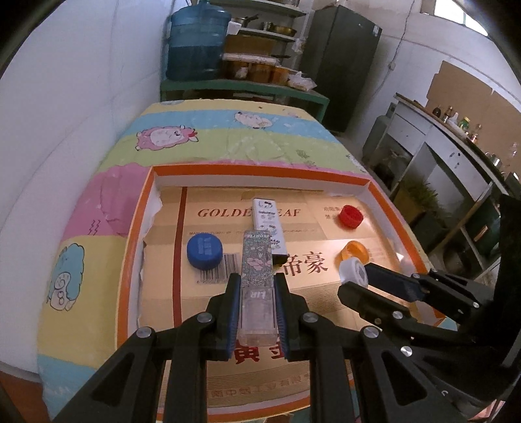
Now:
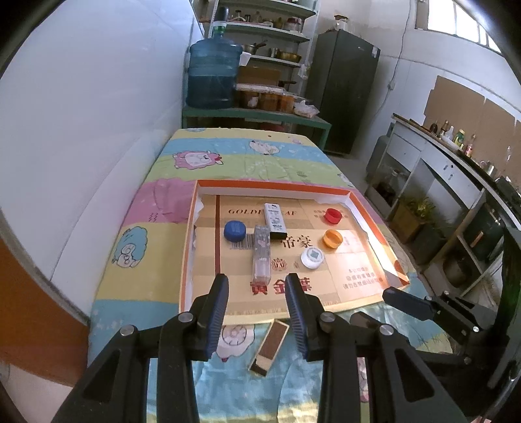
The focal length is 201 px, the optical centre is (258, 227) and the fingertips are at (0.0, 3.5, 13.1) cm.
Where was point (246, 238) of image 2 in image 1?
[224, 263]
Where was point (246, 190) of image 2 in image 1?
[227, 179]
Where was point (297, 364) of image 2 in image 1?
out of view
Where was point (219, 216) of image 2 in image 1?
[184, 223]
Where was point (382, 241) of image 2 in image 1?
[415, 256]
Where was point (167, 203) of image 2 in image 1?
[114, 203]
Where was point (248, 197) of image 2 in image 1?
[229, 187]
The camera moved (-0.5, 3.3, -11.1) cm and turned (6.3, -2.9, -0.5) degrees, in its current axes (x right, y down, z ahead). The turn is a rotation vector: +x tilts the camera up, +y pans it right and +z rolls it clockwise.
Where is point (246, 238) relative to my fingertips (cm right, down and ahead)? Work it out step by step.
Match in image 1: (224, 263)
Lens distortion: small
With the camera's turn undone = (224, 263) rotated by (-6.3, 2.9, 0.5) degrees = (233, 286)
Disparity in y = 286 - 238 = 48 px
Pixels from centre = 286 - 227 = 59 px
Depth = (focal length * move down - pixels from centre * move ahead) / disparity = (201 * 3.3 - 59 * (-11.1)) / 48 = (663.3 - (-654.9)) / 48 = 1318.2 / 48 = 27.5 cm
Right of the camera ~ -1.5 cm
Down from the camera ~ 1.6 cm
From the fingertips = (right, down, depth) - fingertips = (-1.5, 1.6, 27.5) - (0.0, 3.5, 13.1) = (-1.5, -1.9, 14.4) cm
Between the fingers? no
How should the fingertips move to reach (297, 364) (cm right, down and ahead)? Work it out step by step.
Match in image 1: out of view, so can't triangulate
Depth by eye ~ 16.6 cm
Right of the camera ~ 4.0 cm
Down from the camera ~ 14.0 cm
From the fingertips = (right, down, depth) - fingertips = (4.0, 14.0, 16.6) - (0.0, 3.5, 13.1) = (4.0, 10.5, 3.5) cm
Between the fingers? no
